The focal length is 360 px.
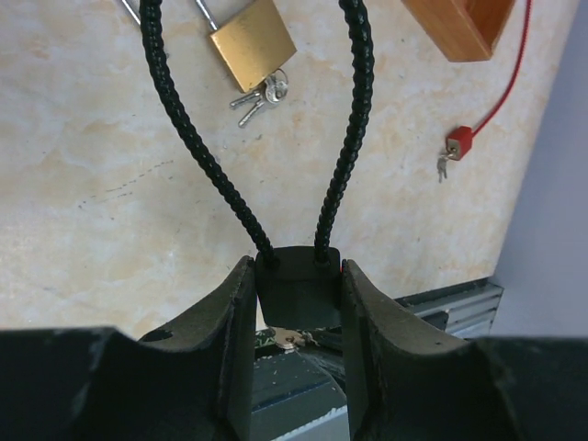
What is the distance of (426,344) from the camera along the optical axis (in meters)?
0.066

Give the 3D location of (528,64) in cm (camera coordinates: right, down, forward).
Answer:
(34.3, -23.3, 52.9)

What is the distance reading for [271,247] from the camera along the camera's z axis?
134 mm

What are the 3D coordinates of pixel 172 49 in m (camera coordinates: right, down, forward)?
(-0.084, -0.114, 0.237)

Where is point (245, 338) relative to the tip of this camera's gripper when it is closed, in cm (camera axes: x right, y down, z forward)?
(-1.6, 1.5, -4.6)

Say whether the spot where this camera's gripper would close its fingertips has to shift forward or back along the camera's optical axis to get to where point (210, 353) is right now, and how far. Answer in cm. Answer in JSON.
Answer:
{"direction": "back", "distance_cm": 8.3}

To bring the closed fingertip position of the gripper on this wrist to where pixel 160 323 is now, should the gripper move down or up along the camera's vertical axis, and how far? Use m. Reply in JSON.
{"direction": "down", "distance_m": 0.064}

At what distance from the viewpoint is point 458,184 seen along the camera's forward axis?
508 millimetres

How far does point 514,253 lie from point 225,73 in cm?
65.7

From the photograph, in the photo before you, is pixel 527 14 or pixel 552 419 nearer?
pixel 552 419

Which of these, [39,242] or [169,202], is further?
[169,202]

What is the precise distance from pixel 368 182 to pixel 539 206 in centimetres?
44.7

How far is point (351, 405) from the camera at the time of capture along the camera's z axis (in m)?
0.108

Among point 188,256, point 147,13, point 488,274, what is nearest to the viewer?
point 147,13

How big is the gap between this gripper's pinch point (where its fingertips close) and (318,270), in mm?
17

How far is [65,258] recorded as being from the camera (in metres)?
0.235

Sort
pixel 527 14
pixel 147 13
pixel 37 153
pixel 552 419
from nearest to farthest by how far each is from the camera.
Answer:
pixel 552 419
pixel 147 13
pixel 37 153
pixel 527 14

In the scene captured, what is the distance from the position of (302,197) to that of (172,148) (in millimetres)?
131

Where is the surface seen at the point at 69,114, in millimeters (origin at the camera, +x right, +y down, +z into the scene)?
(-138, -64, 213)

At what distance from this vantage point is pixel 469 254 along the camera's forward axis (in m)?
0.592

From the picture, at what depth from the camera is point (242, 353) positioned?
0.098 m

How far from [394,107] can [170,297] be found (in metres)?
0.291

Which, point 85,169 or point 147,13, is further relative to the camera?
point 85,169

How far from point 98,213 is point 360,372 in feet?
0.706

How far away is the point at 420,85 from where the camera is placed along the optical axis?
1.301 ft

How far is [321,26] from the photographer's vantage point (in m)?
0.299

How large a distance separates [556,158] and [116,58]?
0.698 meters
